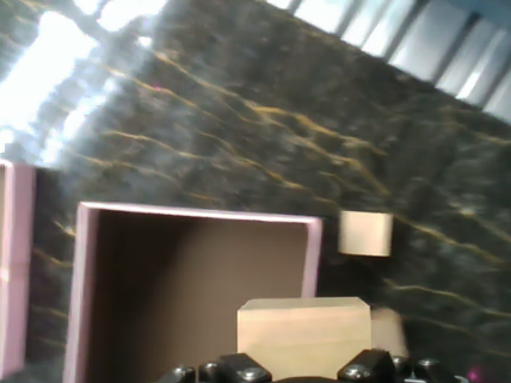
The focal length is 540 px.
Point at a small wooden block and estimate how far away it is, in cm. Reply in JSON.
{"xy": [364, 227], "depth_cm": 37.4}
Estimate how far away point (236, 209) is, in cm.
40.4
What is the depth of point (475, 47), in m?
0.401
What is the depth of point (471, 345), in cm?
40.3
